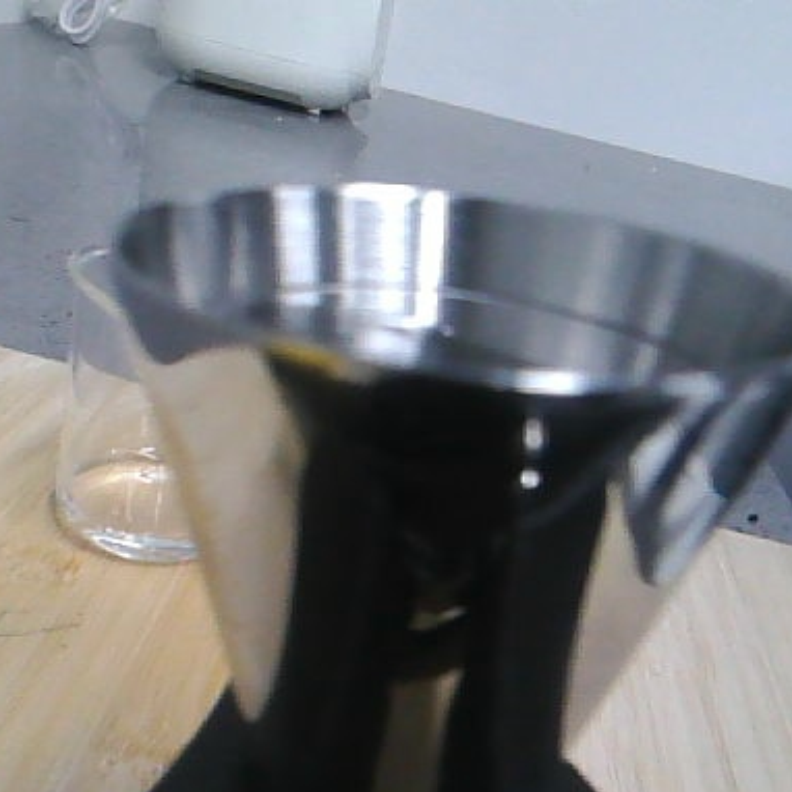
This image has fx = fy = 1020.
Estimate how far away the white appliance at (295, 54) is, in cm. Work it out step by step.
Real span ≈ 20.3 cm
Endpoints: (166, 54), (382, 54)
Span in pixels = 382 − 166 = 216 px
Distance = focal length × real span ÷ span in pixels = 1020 × 20.3 ÷ 216 = 95.9 cm
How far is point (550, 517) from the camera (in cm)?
6.8
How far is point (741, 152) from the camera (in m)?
1.28
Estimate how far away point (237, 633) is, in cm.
7.7
